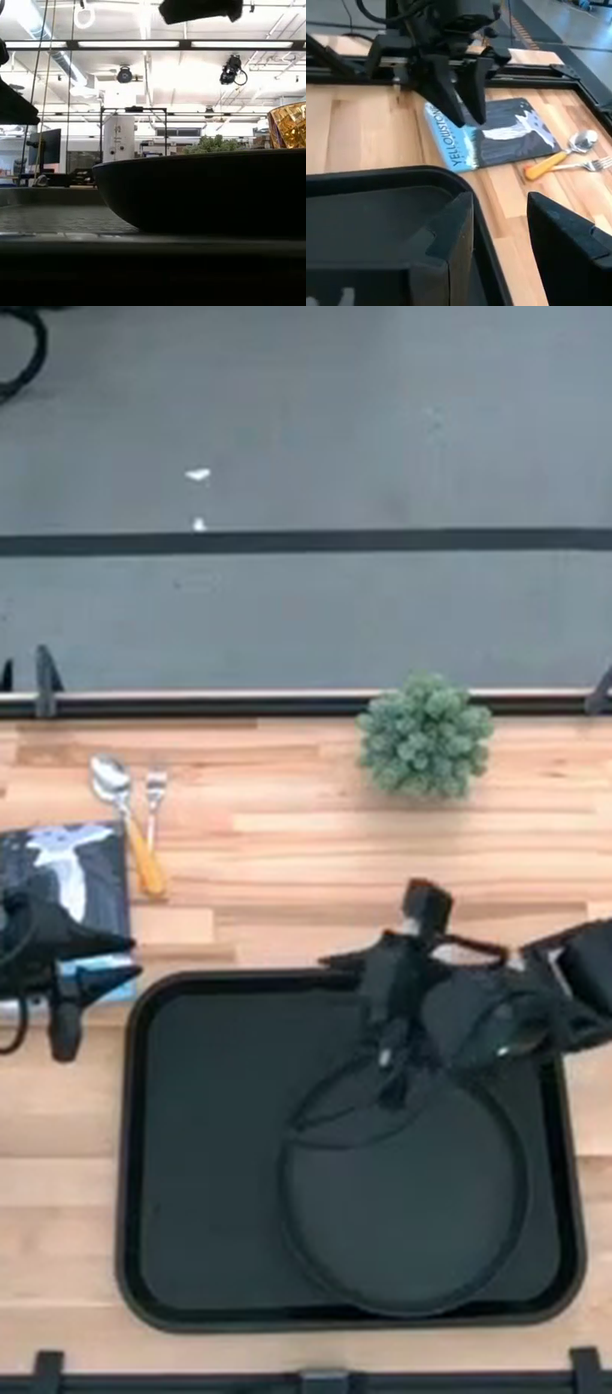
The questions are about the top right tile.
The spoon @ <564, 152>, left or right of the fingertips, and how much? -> For the spoon @ <564, 152>: 14.2 cm to the right.
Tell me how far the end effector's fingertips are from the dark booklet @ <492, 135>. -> I'd put it at 37.0 cm.
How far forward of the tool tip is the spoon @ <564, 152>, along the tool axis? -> Roughly 35.5 cm ahead of the tips.
